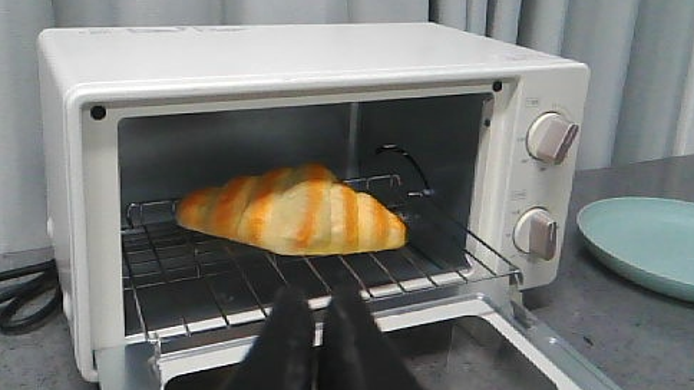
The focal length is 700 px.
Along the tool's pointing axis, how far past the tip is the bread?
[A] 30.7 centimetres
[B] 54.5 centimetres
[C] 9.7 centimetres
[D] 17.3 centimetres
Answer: A
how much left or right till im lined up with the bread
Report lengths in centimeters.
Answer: left: 1.4 centimetres
